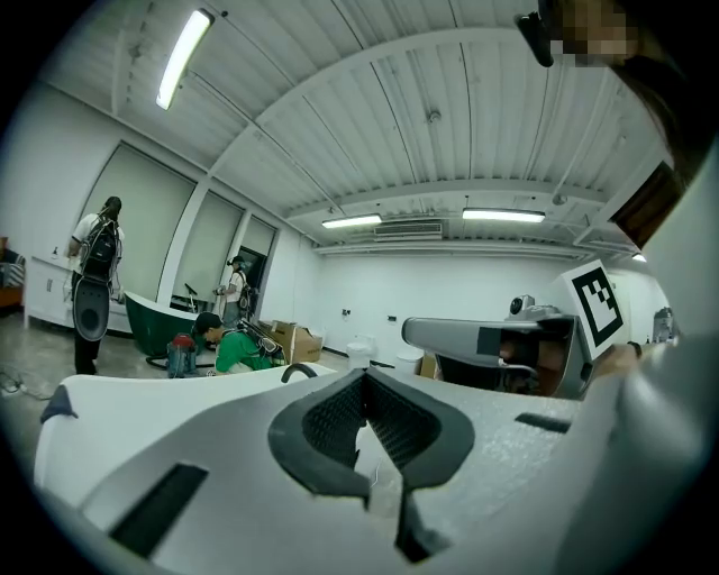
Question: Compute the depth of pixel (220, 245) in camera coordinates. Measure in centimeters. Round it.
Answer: 258 cm

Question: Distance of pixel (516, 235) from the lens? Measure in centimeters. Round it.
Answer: 263 cm

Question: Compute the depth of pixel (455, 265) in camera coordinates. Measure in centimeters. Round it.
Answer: 332 cm

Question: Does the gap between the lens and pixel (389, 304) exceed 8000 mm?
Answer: no

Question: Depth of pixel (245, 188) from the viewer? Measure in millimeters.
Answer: 2512 mm

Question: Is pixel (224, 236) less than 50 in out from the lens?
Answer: no

